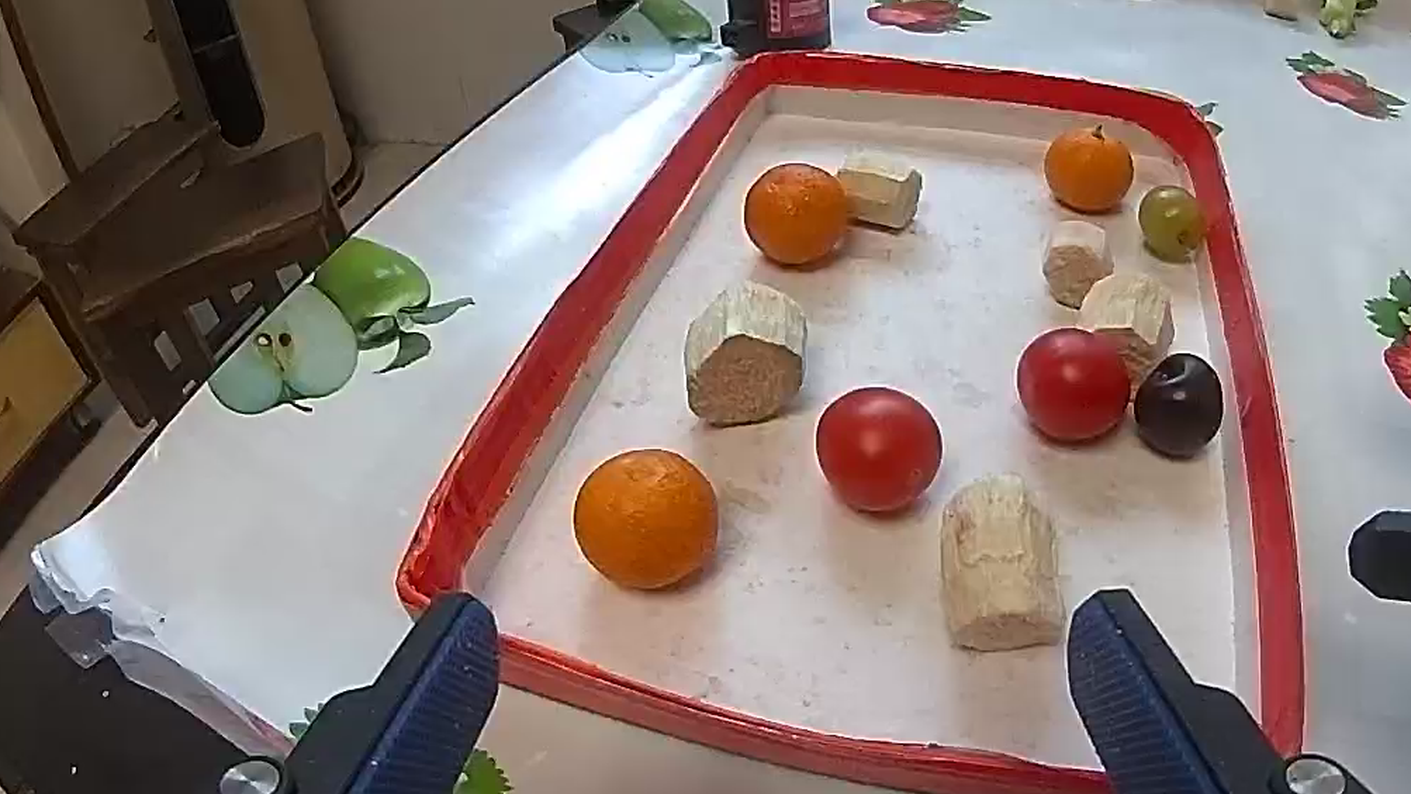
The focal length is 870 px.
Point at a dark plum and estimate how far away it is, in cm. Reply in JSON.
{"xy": [1180, 404], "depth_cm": 22.2}
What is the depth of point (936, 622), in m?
0.201
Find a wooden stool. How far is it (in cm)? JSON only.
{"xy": [179, 235], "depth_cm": 96.7}
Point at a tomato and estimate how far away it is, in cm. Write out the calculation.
Position in the image: (878, 449)
Edges: (879, 387), (879, 517)
Size in the image = 517 − 387 = 130 px
Physical size ≈ 3.3 cm
Distance = focal length × physical size ÷ size in the image = 870 × 3.3 ÷ 130 = 22.1 cm
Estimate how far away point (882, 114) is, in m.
0.383
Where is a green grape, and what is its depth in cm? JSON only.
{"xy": [1171, 221], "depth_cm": 29.1}
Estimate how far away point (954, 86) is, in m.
0.367
